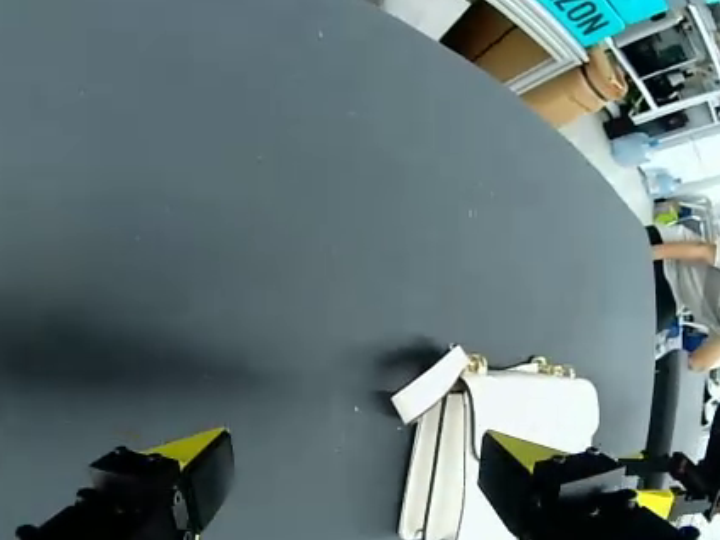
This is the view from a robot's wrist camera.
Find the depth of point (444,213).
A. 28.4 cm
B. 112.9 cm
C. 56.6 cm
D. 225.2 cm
A

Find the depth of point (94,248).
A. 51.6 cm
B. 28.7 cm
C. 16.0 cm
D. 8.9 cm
C

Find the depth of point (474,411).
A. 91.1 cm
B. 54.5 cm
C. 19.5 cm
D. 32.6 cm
C

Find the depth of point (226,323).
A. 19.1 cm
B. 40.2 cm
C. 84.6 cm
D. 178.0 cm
A

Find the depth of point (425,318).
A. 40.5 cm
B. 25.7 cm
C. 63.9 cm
B

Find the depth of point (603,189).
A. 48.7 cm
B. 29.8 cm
A

